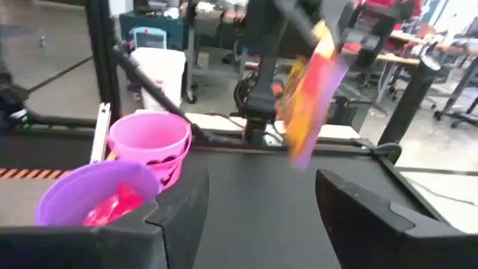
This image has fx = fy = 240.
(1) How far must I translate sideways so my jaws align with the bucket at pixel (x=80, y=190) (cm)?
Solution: Looks like 25.0 cm left.
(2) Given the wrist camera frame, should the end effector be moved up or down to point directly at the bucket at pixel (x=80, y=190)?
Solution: Down, in the camera frame.
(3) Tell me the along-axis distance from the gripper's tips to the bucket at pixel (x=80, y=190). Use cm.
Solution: 20.9 cm from the fingertips.
